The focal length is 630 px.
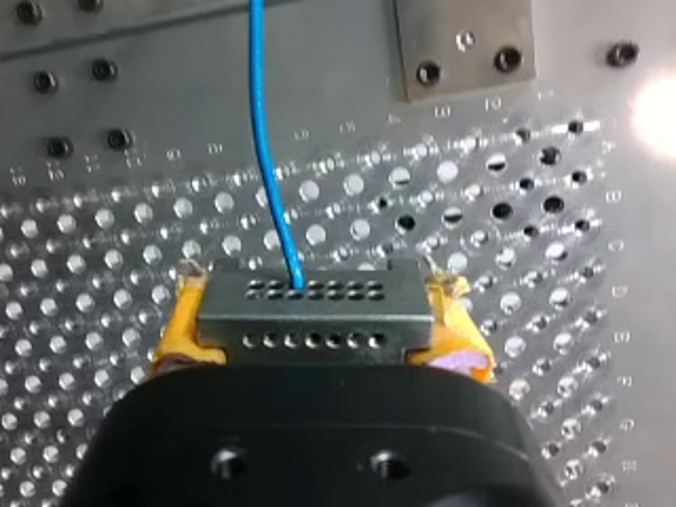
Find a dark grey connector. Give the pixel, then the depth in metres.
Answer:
(309, 315), 0.113 metres

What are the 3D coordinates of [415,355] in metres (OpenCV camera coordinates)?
(0.014, 0.019, 0.116)

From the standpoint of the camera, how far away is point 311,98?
10.71 inches

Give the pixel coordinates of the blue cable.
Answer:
(265, 138)

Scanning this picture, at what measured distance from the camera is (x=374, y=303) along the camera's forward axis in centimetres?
11.7

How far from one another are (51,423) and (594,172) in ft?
0.947

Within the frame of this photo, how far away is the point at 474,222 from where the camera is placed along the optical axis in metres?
0.272

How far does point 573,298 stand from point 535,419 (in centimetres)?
5.7

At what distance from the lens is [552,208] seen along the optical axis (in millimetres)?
271

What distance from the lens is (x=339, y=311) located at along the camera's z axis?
0.114 meters

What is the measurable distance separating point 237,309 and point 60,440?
26.4 centimetres

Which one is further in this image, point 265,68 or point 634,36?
point 265,68

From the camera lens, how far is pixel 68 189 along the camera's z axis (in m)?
0.298

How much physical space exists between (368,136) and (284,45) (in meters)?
0.052

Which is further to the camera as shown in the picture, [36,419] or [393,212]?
[36,419]

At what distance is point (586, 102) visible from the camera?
25.6 cm

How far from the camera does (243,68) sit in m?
0.274

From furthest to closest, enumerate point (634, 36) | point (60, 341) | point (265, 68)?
point (60, 341), point (265, 68), point (634, 36)

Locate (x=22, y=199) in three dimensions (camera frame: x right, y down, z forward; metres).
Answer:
(-0.153, -0.026, 0.303)
